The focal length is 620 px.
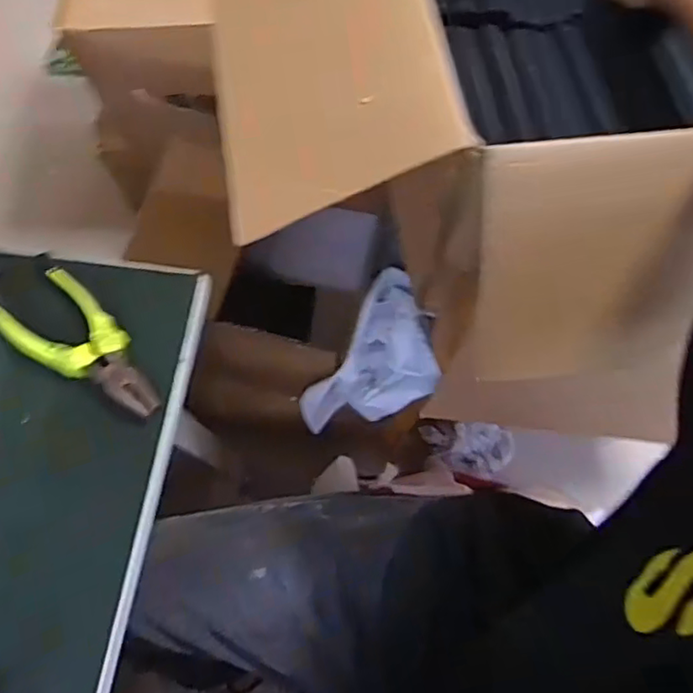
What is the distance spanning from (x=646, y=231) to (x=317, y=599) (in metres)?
0.392

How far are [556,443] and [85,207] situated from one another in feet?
4.056

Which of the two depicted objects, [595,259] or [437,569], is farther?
[437,569]

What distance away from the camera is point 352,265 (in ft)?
2.874

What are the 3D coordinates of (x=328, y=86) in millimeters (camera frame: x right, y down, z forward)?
(-14, -194, 442)

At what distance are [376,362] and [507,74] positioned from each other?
357 mm

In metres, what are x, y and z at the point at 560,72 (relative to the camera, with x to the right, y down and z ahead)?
(0.175, -0.224, 0.480)

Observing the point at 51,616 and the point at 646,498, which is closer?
the point at 646,498

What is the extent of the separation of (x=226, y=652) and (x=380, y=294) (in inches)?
15.27

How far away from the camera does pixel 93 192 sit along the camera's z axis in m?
1.558

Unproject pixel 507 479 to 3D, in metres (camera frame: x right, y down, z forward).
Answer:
(0.284, 0.229, 1.097)

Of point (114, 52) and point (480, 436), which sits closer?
point (114, 52)

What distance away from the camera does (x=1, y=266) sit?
499mm

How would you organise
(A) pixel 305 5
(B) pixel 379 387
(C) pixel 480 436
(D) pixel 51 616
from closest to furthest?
(D) pixel 51 616 → (A) pixel 305 5 → (B) pixel 379 387 → (C) pixel 480 436

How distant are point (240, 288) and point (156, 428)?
0.500 metres

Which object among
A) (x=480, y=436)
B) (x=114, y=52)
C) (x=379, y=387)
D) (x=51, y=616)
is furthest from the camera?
(x=480, y=436)

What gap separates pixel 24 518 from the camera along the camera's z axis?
45.0cm

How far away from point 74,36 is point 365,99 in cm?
62.0

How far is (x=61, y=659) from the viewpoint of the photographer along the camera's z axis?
0.416 metres

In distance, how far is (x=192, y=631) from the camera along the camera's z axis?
57.8 cm

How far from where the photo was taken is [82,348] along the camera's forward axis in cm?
45.6

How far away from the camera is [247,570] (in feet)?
1.822

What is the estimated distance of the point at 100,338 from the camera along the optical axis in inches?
18.04
